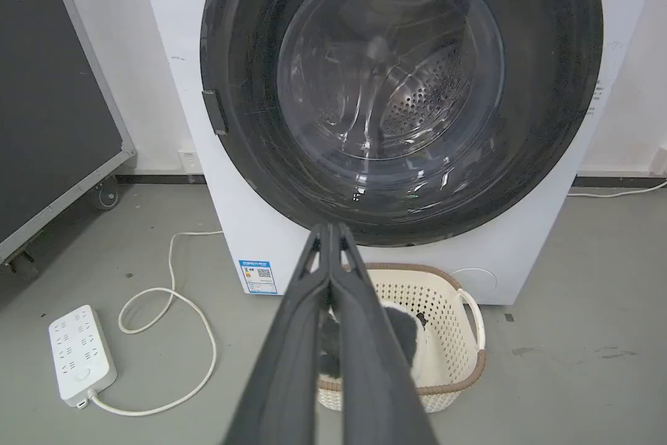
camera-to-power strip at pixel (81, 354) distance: 60.9 centimeters
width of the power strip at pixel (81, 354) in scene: 10.8 centimeters
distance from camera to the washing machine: 46.8 centimeters
